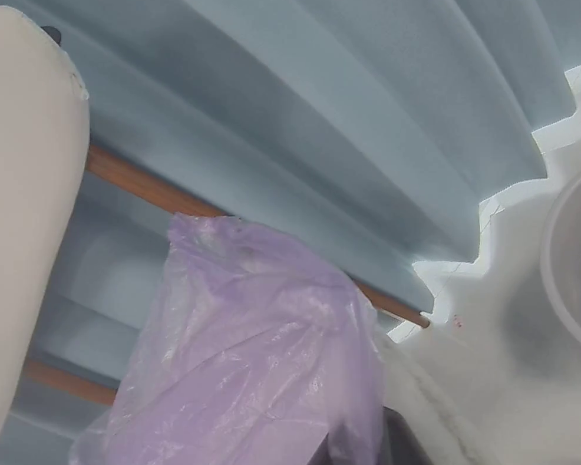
Seen from the camera, point (146, 228) lies at a depth of 42.7 centimetres.
Point (536, 43) is farther from the camera than point (149, 156) by 5.5 centimetres.
In this image, the depth of point (209, 174) is roughly 33.0 centimetres.
Of point (360, 203) and point (229, 9), the lower depth value goes to point (229, 9).
The camera depth at point (542, 304) is 37.0 centimetres.
